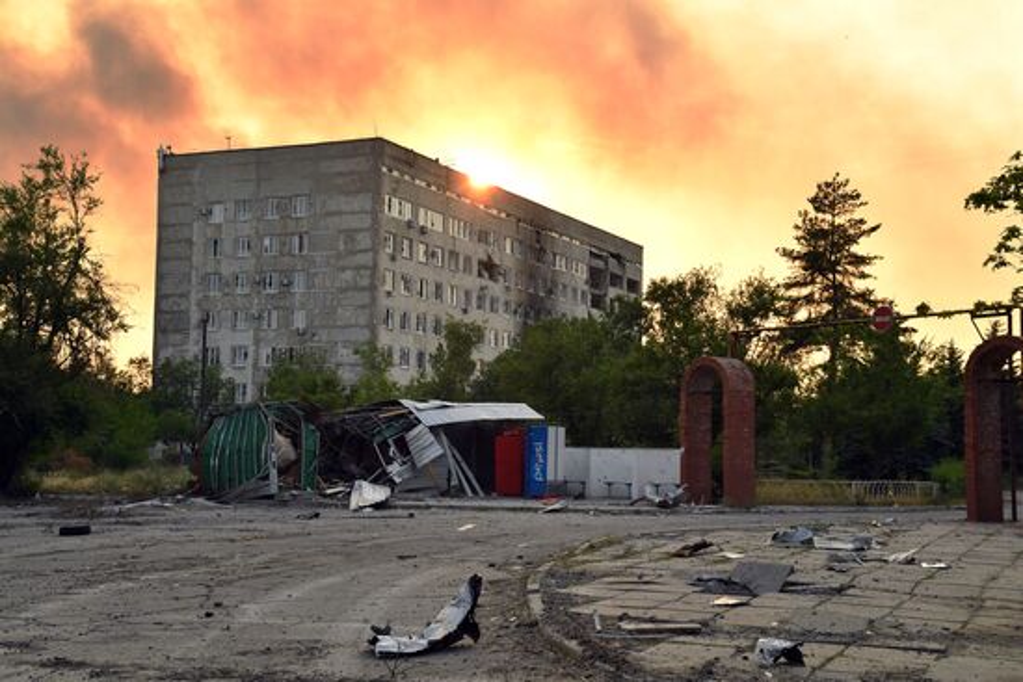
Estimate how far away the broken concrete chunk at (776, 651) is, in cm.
864.8
